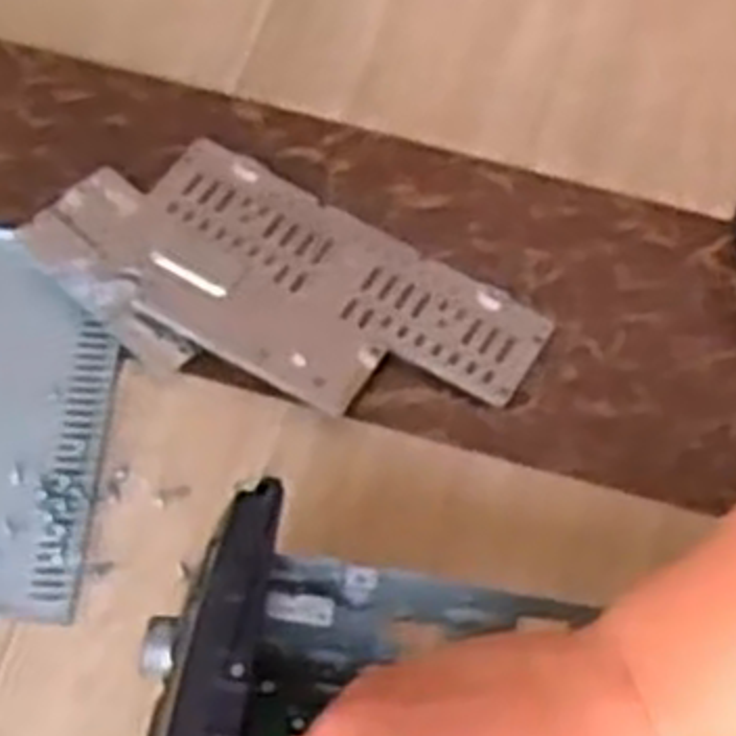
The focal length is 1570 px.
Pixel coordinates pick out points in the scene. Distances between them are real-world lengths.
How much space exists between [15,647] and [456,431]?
0.649ft

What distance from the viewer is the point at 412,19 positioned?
77.8 centimetres

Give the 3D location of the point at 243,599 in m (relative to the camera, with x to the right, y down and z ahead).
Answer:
(-0.036, 0.068, 0.458)

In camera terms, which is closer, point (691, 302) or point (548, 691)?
point (548, 691)

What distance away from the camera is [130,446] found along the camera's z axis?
0.626 metres

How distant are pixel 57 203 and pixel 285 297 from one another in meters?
0.107

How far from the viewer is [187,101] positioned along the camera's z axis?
2.390 feet

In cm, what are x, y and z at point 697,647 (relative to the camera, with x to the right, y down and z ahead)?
(7.3, 6.2, 35.2)

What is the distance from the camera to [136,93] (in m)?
0.733

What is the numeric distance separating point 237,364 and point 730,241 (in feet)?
0.746

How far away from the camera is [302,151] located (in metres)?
0.720

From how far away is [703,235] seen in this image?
0.716m

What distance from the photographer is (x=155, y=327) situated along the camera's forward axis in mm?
650

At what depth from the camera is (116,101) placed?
0.727 m

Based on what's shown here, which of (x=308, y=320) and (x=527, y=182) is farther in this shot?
(x=527, y=182)

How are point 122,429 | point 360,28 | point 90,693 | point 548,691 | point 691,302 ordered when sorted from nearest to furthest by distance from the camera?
point 548,691
point 90,693
point 122,429
point 691,302
point 360,28

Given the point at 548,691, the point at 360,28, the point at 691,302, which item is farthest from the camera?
the point at 360,28

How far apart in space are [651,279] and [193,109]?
0.717 feet

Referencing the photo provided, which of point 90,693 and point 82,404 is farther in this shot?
point 82,404

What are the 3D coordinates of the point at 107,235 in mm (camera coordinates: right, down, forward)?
(-110, -56, 666)

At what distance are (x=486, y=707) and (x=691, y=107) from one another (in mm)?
462

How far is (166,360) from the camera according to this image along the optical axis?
0.647m

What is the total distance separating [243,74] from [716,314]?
240 mm
